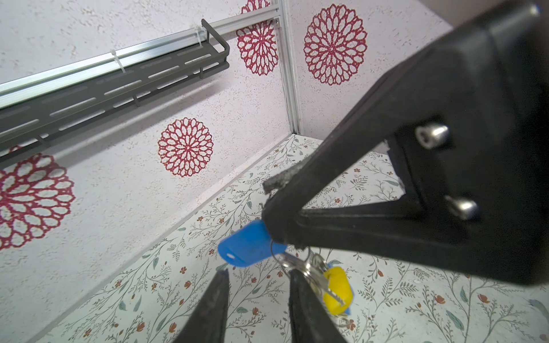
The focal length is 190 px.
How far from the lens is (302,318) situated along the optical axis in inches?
2.69

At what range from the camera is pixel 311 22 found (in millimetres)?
600

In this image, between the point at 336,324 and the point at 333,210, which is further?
the point at 336,324

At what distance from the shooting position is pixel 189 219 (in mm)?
588

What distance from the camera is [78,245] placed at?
0.467 meters

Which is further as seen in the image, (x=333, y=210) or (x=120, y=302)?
(x=120, y=302)

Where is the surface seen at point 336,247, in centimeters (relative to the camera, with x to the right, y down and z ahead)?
(3.1, 2.9, 7.5)

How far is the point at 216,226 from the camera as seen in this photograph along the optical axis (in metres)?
0.537

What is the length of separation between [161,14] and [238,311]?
629 mm

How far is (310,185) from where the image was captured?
73 millimetres

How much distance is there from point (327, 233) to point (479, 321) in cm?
39.1

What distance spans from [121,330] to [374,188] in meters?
0.643

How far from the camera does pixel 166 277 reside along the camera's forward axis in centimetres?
45.6

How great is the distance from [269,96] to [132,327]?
0.726 metres

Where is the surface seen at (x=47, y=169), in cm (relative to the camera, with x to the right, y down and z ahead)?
(-43.8, 0.0, 39.9)

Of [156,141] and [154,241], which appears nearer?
[156,141]

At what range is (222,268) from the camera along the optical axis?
0.437 metres
